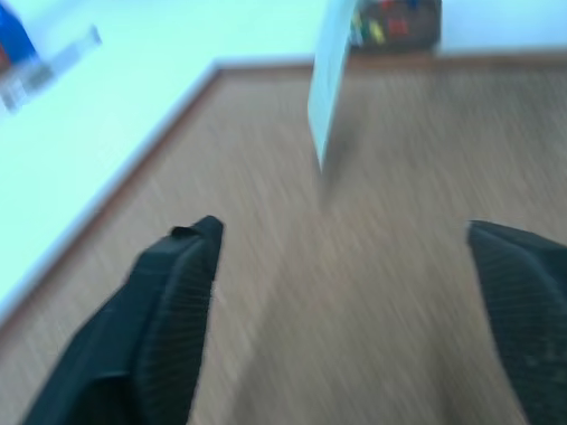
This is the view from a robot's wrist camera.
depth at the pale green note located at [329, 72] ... 20.7 centimeters
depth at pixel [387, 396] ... 15.1 centimeters
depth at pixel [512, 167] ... 20.0 centimeters
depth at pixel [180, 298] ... 7.7 centimeters
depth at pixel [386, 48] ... 31.2 centimeters
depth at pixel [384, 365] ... 15.8 centimeters
